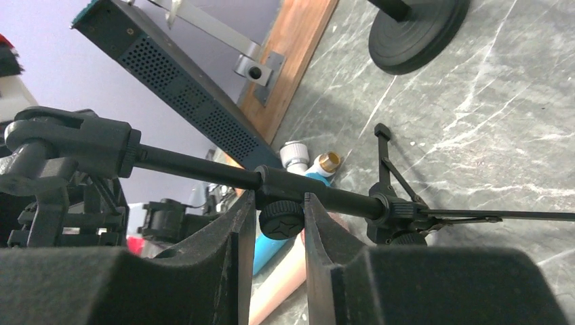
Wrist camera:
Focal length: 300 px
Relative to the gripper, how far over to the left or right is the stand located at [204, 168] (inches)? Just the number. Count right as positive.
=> -1.6
